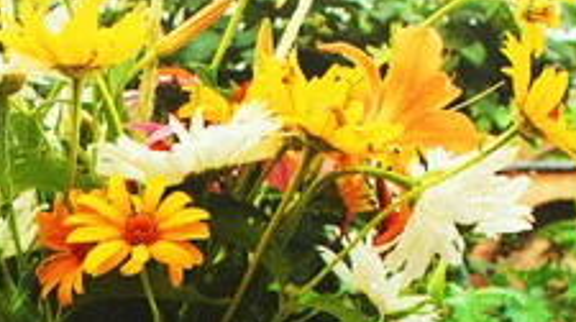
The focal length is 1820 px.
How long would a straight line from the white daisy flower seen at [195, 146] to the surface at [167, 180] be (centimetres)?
2.0 cm

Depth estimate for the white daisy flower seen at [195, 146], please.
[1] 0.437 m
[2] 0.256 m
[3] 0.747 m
[3]

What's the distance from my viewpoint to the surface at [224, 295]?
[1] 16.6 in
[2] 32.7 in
[2]

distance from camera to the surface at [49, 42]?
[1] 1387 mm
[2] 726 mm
[2]

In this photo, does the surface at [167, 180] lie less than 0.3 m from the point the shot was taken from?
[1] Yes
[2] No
[2]

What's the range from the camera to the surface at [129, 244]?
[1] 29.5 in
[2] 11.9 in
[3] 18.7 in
[1]

